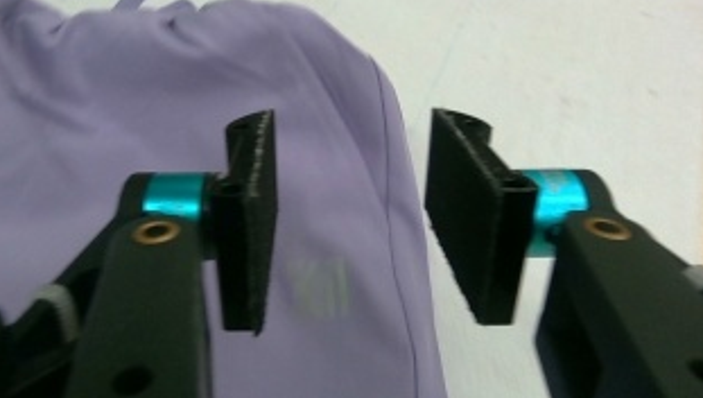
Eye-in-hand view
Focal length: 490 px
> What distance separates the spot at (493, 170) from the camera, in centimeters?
Roughly 8.8 cm
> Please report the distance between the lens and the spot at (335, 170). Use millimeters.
Roughly 204 mm
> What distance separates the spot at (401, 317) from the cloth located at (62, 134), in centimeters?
Roughly 15.7 cm
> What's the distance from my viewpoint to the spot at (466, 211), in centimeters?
Roughly 9.5 cm
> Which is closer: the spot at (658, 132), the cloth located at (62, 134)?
The cloth located at (62, 134)
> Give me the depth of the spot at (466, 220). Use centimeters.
Roughly 9.5 cm
